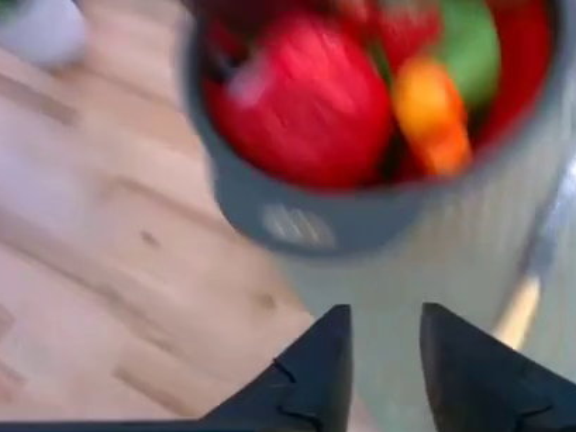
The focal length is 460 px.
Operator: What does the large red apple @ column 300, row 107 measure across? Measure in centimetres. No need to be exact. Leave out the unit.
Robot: 7
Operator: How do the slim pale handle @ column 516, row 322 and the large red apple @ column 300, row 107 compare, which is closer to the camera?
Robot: large red apple
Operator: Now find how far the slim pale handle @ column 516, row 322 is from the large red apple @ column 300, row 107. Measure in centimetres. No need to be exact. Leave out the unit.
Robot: 16
